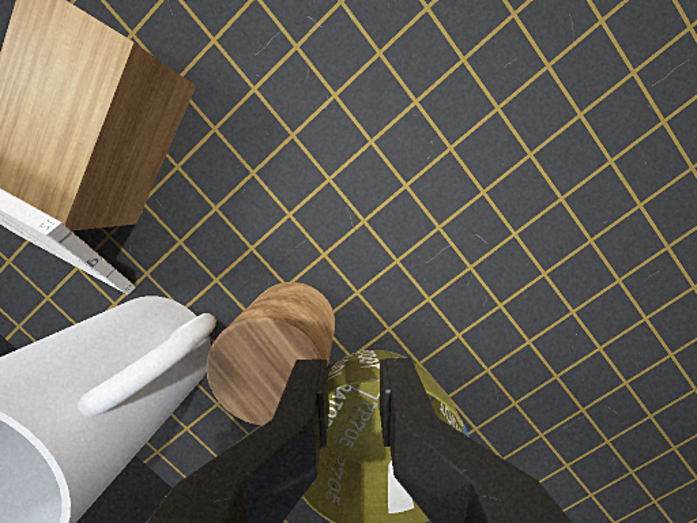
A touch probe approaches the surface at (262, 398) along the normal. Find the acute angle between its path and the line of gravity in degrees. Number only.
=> 0
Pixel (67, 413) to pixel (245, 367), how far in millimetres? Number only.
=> 62
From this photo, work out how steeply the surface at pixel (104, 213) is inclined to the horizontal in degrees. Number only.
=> 90
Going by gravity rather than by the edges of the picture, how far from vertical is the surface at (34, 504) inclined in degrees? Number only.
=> 0
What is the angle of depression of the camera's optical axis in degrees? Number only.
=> 78
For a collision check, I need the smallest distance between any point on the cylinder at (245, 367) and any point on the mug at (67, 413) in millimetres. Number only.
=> 6
